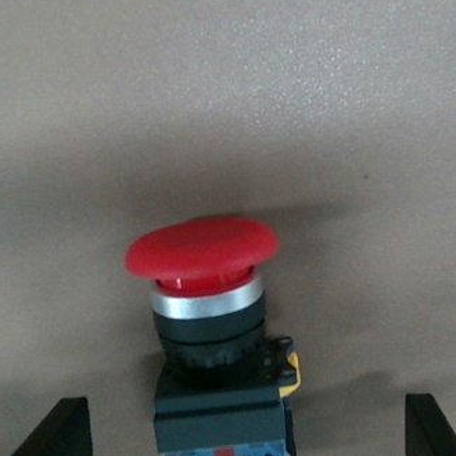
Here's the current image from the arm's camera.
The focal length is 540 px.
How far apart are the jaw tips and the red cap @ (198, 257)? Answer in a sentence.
The gap between the jaw tips and the red cap @ (198, 257) is about 6 cm.

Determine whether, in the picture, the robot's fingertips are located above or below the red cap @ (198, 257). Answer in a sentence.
The robot's fingertips appear below the red cap @ (198, 257) in the picture.

